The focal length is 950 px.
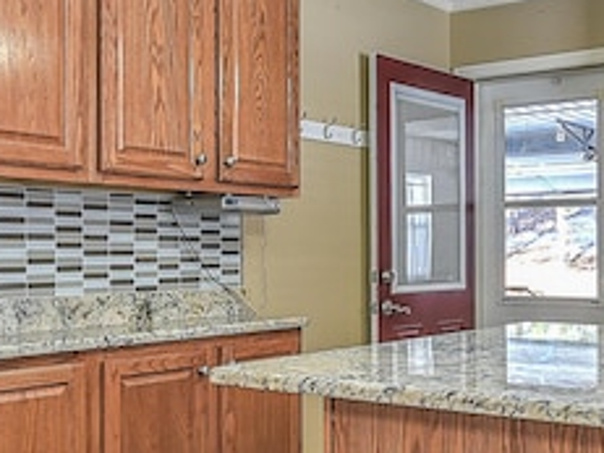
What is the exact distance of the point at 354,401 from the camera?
1.78m

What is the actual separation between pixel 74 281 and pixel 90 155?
0.54 metres

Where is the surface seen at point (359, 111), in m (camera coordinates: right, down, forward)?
(0.27, -0.51, 4.30)

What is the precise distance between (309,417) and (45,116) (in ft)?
6.14

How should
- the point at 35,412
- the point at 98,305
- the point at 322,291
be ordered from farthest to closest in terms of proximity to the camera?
the point at 322,291
the point at 98,305
the point at 35,412

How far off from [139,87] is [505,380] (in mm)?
1747

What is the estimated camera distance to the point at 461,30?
484 centimetres

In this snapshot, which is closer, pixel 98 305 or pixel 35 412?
pixel 35 412

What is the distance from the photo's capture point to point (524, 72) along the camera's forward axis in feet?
15.1

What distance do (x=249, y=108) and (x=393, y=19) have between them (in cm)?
141

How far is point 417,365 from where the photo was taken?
1.85 m

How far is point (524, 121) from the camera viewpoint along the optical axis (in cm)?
470

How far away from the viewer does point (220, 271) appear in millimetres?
3726

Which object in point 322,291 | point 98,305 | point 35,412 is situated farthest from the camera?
point 322,291

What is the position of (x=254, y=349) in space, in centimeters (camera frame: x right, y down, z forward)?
(-15, 41, 318)

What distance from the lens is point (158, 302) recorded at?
346cm

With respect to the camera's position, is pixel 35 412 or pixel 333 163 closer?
pixel 35 412

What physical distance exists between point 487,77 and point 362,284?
4.21 ft

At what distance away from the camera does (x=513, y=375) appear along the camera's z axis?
1.68 metres

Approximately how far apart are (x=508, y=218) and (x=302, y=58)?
143cm

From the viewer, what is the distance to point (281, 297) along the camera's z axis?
3923 millimetres

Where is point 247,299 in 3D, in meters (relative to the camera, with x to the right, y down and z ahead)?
(-0.20, 0.29, 3.80)
